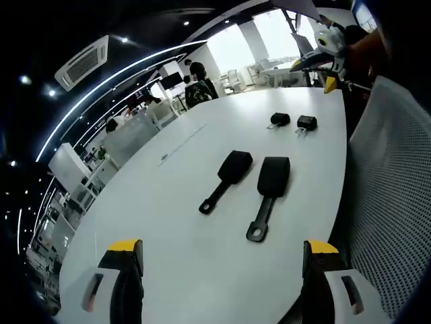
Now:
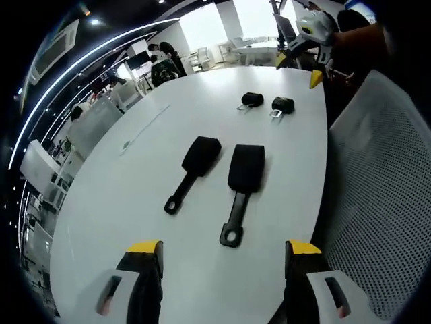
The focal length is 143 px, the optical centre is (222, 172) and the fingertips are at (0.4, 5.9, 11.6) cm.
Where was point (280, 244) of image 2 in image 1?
[301, 242]
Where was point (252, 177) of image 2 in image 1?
[278, 183]
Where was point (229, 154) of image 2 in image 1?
[259, 165]
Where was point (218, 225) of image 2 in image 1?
[246, 223]
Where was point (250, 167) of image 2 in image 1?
[277, 175]
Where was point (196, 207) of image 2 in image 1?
[229, 208]
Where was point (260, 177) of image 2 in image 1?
[285, 183]
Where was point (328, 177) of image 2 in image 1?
[348, 183]
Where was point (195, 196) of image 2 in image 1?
[228, 199]
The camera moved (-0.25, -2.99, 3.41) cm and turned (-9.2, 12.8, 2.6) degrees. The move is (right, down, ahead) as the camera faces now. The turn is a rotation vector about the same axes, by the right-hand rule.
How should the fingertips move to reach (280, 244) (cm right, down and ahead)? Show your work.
Same point in image 1: (301, 242)
Lens distortion: significant, but it mostly cancels in the depth
Corrected for the turn = (301, 242) rotated by (9.2, -12.8, -2.6) degrees = (262, 208)
Disparity in y = 208 − 244 = -36 px
Pixels from centre = 208 − 172 = 36 px
Depth = (focal length × move down − pixels from centre × move ahead) / disparity = (143 × (-2.99) − 36 × 3.41) / (-36) = (-427.57 − 122.76) / (-36) = -550.33 / (-36) = 15.3 cm
Right of the camera ≈ 7.3 cm
Down from the camera ≈ 9.0 cm
Offset = (right, down, depth) − fingertips = (7.3, 9.0, 15.3) − (0.4, 5.9, 11.6) = (6.9, 3.1, 3.7) cm
Between the fingers? no
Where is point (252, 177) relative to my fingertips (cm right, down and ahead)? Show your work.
Same point in image 1: (278, 183)
Lens distortion: small
Corrected for the turn = (278, 183) rotated by (9.2, -12.8, -2.6) degrees = (244, 158)
Disparity in y = 158 − 177 = -19 px
Pixels from centre = 158 − 172 = -14 px
Depth = (focal length × move down − pixels from centre × move ahead) / disparity = (143 × (-2.99) − (-14) × 3.41) / (-19) = (-427.57 − (-47.74)) / (-19) = -379.83 / (-19) = 20.0 cm
Right of the camera = (x − centre x) × depth / focal length = (252 − 222) × 20.0 / 143 = 4.2 cm
Down from the camera = (y − centre y) × depth / focal length = (177 − 172) × 20.0 / 143 = 0.7 cm
Offset = (right, down, depth) − fingertips = (4.2, 0.7, 20.0) − (0.4, 5.9, 11.6) = (3.8, -5.2, 8.4) cm
Between the fingers? no
